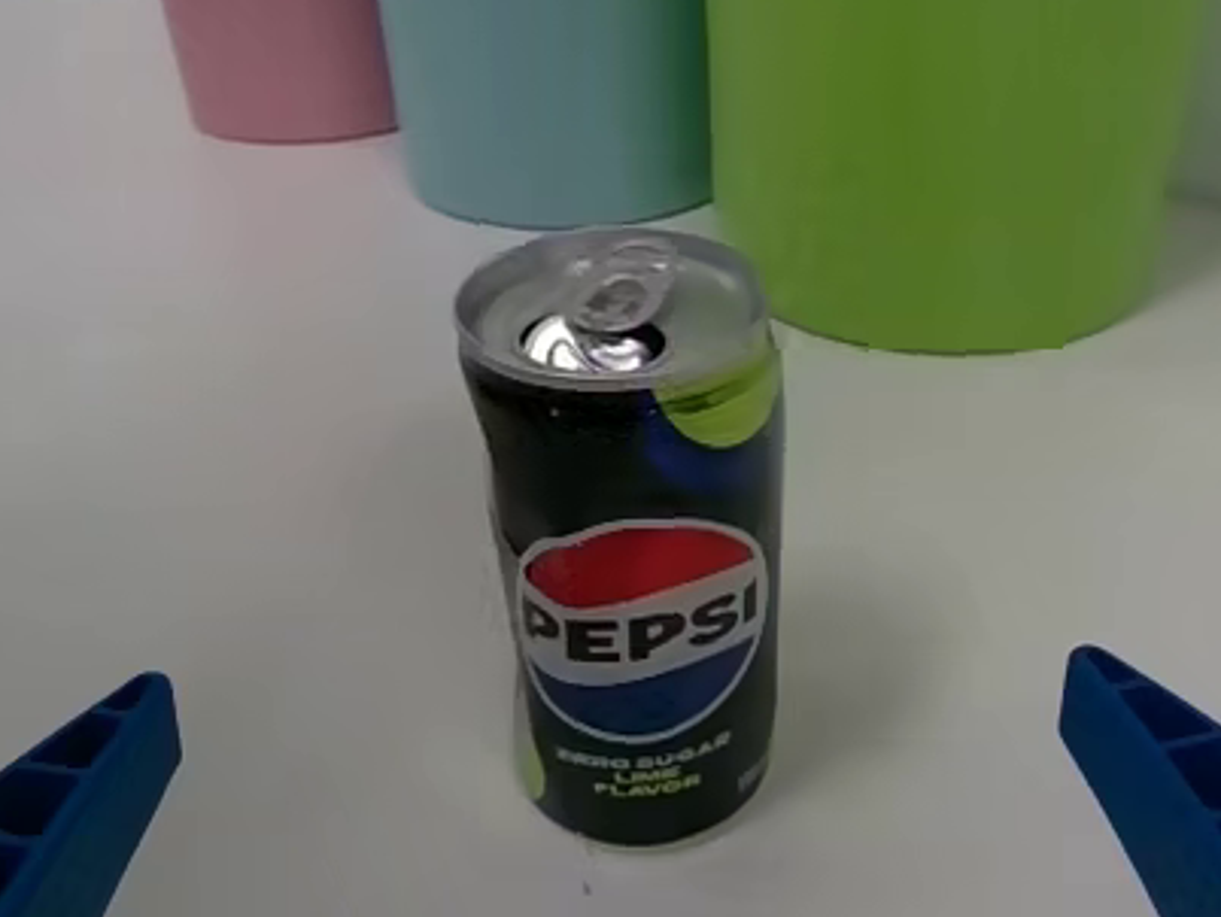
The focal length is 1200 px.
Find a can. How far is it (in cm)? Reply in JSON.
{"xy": [633, 426], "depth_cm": 17.5}
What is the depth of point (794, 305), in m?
0.384
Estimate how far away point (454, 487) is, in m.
0.323
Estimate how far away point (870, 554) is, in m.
0.290
